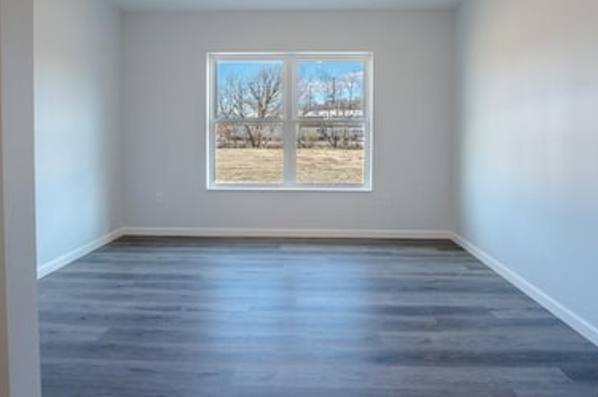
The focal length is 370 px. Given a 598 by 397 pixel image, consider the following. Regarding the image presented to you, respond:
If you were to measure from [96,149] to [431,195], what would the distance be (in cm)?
365

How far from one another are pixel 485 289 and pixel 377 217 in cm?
167

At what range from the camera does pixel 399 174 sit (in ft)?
14.0

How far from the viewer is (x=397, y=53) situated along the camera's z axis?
4040 mm

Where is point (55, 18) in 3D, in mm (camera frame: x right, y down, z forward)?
(-2026, -1511, 2894)

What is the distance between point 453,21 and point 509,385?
3.65 metres

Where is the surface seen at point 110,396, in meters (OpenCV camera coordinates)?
(-0.76, 0.77, 1.62)

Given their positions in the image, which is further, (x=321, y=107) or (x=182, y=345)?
(x=321, y=107)

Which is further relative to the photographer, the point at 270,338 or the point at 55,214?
the point at 55,214

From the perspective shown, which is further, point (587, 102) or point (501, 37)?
point (501, 37)

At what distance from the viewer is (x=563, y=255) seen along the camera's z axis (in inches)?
88.3

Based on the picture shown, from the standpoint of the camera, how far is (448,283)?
2.94 m

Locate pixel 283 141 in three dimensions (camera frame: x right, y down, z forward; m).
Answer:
(-0.19, -0.73, 4.41)

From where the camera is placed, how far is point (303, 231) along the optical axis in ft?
14.4

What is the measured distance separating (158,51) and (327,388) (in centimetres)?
390

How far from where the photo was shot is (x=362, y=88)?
168 inches

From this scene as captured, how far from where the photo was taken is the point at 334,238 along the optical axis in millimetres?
4312

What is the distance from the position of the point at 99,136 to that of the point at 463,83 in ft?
12.5

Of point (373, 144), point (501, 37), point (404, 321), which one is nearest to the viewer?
point (404, 321)

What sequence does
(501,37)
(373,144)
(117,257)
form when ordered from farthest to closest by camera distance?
1. (373,144)
2. (117,257)
3. (501,37)

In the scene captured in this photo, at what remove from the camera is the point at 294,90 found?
14.0ft

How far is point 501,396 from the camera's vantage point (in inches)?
63.6

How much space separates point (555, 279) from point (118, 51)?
4.54 metres
